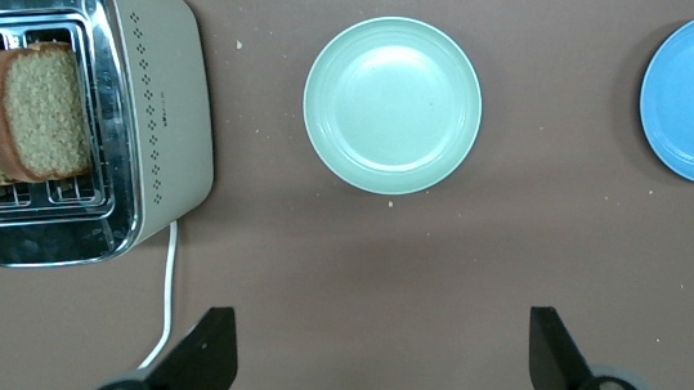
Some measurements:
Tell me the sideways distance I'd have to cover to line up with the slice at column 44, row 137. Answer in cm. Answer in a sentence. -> Measured sideways from the fingers, the position of the slice at column 44, row 137 is 27.3 centimetres left.
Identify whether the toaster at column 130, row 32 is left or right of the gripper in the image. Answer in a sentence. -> To center on the toaster at column 130, row 32, the arm must translate left.
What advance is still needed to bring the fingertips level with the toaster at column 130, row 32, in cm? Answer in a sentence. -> The forward distance from the fingertips along the gripper's axis to the toaster at column 130, row 32 is 25.7 centimetres.
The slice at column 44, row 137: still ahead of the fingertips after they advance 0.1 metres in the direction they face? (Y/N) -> Y.
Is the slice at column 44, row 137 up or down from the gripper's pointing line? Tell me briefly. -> Move up.
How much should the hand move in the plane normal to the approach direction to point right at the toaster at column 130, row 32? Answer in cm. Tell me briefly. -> Go 22.7 centimetres left and 12.0 centimetres up.
